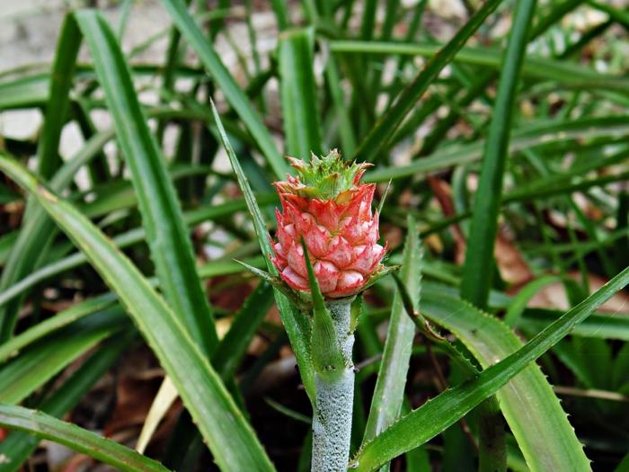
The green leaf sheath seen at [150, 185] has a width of 31 millimetres.
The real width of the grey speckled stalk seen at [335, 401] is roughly 22 millimetres.
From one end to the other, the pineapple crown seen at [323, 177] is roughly 53 millimetres.
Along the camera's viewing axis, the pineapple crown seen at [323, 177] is 574 millimetres out.
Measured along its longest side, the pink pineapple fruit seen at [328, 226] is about 77 millimetres.
